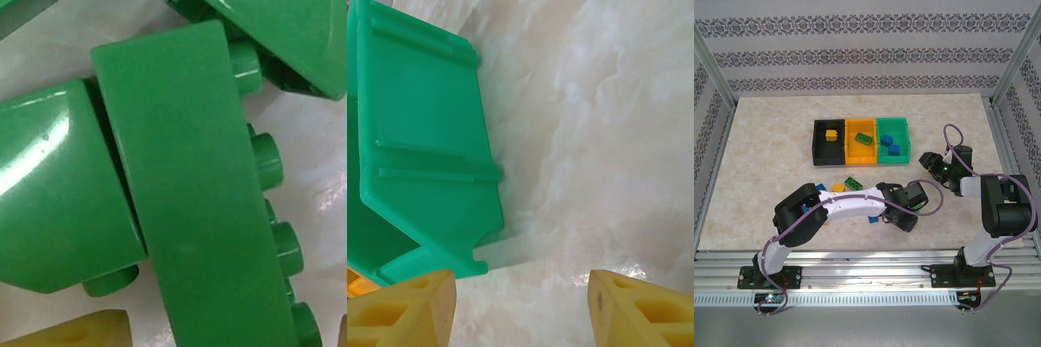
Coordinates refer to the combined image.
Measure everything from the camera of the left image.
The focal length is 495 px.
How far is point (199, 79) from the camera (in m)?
0.07
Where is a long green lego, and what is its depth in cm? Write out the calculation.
Pixel: (202, 241)
Opposite edges: (145, 240), (269, 204)
Apparent size = sqrt((269 - 145)^2 + (240 - 204)^2) = 129 px
Real size ≈ 1.9 cm
Depth = focal length * real size / apparent size = 495 * 1.9 / 129 = 7.3 cm
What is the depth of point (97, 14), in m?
0.10
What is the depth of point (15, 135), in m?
0.07
